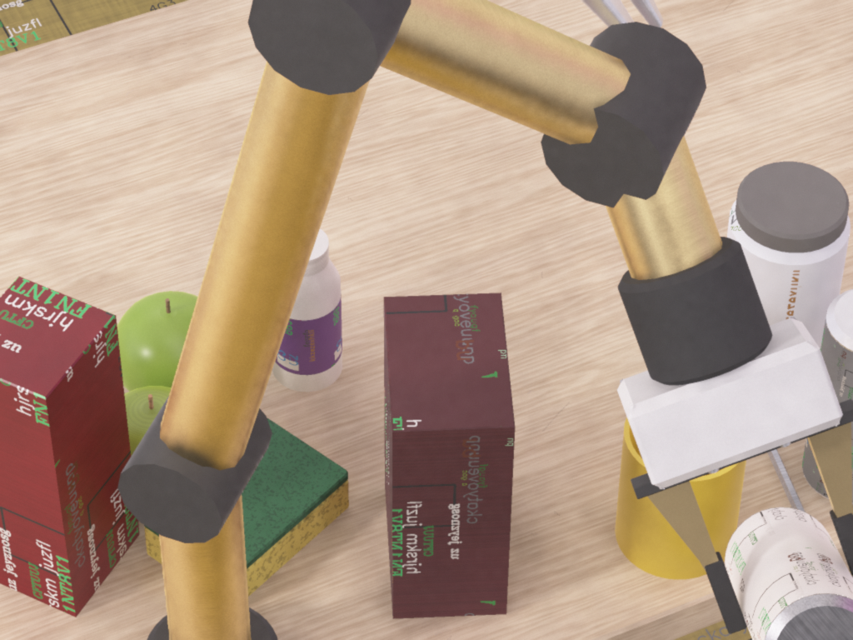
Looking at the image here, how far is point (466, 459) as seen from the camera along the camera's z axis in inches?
57.27

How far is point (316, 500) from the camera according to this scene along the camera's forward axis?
156.9 centimetres

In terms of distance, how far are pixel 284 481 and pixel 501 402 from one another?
0.600 feet

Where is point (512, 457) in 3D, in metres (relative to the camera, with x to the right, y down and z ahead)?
(0.045, 0.072, 1.456)

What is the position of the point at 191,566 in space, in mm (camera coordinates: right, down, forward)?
(-119, 125, 1407)

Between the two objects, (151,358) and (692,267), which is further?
(151,358)

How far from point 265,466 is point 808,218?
0.341 metres

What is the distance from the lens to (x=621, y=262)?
174.5cm

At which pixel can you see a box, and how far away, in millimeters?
[61, 447], 1454 millimeters

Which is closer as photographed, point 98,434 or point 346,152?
point 98,434

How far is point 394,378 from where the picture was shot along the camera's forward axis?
146.0cm

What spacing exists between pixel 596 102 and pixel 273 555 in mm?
465

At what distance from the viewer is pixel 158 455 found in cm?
134.6

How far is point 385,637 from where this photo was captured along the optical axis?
154.3 cm

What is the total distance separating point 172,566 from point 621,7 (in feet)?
1.249

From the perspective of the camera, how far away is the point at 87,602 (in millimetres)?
1556

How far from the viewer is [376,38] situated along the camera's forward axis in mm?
1091

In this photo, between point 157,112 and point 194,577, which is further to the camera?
point 157,112
